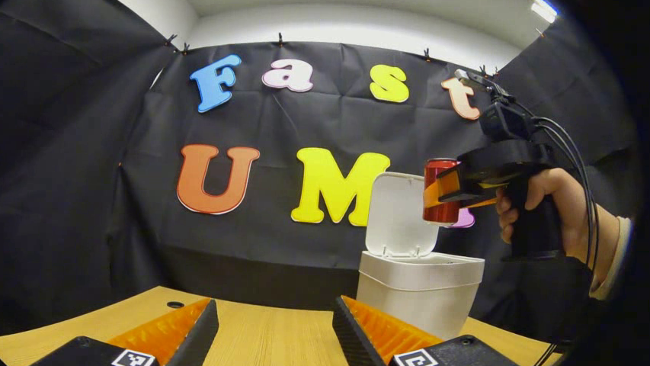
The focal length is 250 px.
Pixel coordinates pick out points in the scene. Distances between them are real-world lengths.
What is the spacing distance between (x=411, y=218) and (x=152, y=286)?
33.07 inches

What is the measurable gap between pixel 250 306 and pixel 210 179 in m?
0.50

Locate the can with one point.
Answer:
[440,213]

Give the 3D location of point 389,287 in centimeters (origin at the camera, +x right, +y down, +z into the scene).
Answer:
(9.6, 16.0, 30.3)

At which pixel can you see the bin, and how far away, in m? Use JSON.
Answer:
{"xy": [421, 287], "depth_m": 0.272}

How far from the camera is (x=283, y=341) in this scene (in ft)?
1.42

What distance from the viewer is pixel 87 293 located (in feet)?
1.39

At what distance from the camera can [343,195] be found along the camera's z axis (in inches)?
32.18

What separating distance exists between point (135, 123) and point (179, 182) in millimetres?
394

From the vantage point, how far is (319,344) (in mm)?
440

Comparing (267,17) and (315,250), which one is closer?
(315,250)

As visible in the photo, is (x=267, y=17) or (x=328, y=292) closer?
(x=328, y=292)

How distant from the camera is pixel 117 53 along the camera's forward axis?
0.58 meters

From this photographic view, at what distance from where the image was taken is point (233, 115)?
33.63 inches

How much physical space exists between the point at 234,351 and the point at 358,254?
50.1 centimetres

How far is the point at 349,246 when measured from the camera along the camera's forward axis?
75.1 cm

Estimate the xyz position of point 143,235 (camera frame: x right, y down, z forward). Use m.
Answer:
(-0.620, 0.201, 0.649)

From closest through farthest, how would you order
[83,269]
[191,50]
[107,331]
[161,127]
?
[107,331]
[83,269]
[161,127]
[191,50]

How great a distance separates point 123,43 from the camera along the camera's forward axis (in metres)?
0.59
